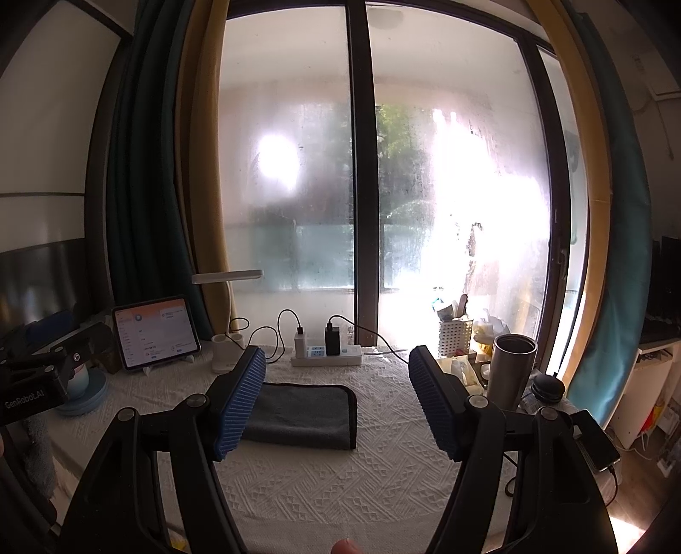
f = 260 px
1. For this image, determine the depth of the white holder at x=456, y=337. Answer in cm.
About 62 cm.
2. Now determine: the spot at x=154, y=431 or the steel tumbler at x=509, y=371, which is farther from the camera?
The steel tumbler at x=509, y=371.
3. If I'm looking through this camera, how far away is the spot at x=213, y=298? Answer in cm.
About 71 cm.
4. So how far away from us is the spot at x=477, y=137 in this picture? Answer in cm.
About 73 cm.
5. Which object, the spot at x=521, y=186 or the spot at x=399, y=462, has more distance to the camera?
The spot at x=521, y=186.
6. Would you say the spot at x=416, y=425 lies more than 60 cm from where the camera is?
No.
7. What's the depth of the spot at x=224, y=157 in this frame? Answer in cm.
About 76 cm.
8. The spot at x=521, y=186 and the white holder at x=456, y=337: distance? Answer in cm.
About 66 cm.
